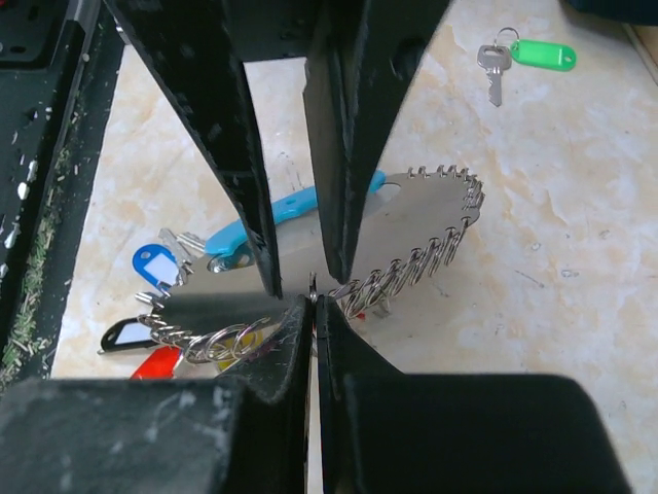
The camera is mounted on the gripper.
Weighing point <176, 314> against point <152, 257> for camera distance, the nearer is point <176, 314>.
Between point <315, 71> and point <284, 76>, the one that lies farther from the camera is point <284, 76>.
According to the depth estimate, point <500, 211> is 0.262 meters from the camera.
